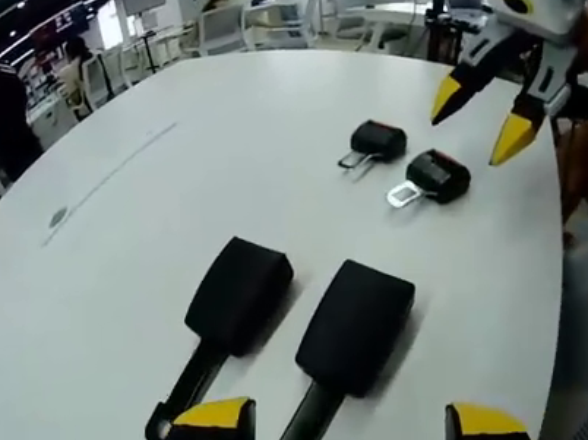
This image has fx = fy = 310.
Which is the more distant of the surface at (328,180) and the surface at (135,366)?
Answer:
The surface at (328,180)
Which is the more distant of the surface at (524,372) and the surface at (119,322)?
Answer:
The surface at (119,322)
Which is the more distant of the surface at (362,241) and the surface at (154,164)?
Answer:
The surface at (154,164)
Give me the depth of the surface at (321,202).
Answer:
0.294 meters
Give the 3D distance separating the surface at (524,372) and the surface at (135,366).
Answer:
0.291 meters
